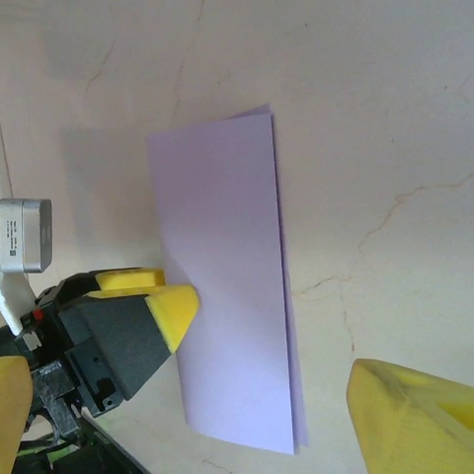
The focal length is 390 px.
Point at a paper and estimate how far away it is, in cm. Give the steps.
Position in the image: (213, 170)
Opposite edges: (209, 124), (243, 444)
Apparent size = sqrt((243 - 209)^2 + (444 - 124)^2) = 322 px
Real size ≈ 22.0 cm
Depth = focal length * real size / apparent size = 390 * 22.0 / 322 = 26.6 cm
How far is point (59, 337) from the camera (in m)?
0.221
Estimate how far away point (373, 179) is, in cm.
16.7
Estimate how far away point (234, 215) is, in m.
0.241
